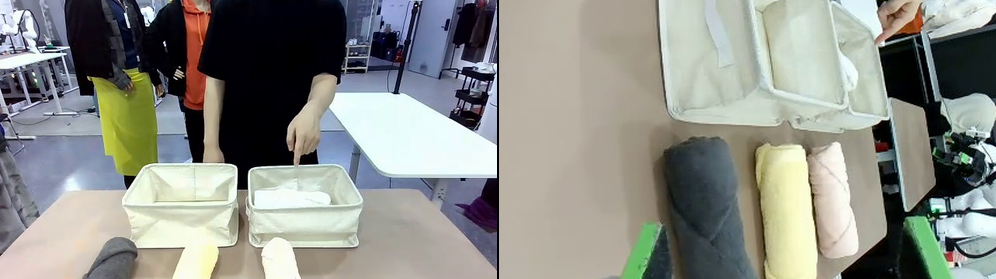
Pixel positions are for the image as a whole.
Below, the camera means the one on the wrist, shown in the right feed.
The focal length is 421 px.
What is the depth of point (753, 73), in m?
0.438
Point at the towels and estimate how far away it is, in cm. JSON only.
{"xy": [712, 229], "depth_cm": 42.0}
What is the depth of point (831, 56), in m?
0.683
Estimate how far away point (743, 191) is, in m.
0.589
